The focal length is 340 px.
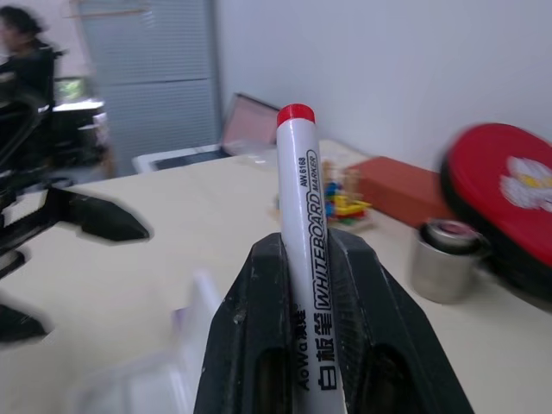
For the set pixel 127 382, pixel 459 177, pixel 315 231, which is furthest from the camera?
pixel 459 177

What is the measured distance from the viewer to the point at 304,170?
0.101 m

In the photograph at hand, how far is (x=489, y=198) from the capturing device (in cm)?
43.4

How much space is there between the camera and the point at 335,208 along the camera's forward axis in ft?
1.751

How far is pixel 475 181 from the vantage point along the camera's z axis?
442 mm

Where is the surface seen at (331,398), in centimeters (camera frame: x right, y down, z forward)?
(1.3, 4.2, 7.4)

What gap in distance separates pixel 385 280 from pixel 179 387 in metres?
0.300

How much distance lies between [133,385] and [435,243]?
0.368 m

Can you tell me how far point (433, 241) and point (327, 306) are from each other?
384mm

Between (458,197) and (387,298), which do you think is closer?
(387,298)

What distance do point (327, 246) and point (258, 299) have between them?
0.032 metres

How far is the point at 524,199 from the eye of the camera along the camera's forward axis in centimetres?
44.6

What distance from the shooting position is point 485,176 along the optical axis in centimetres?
45.1

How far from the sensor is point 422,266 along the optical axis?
1.406ft

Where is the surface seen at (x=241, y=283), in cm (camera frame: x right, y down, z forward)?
(-0.7, 1.6, 7.4)

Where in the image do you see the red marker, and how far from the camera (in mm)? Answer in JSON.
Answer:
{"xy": [304, 233], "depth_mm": 91}

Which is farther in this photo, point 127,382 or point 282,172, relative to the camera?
point 127,382

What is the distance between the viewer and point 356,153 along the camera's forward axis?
0.897m
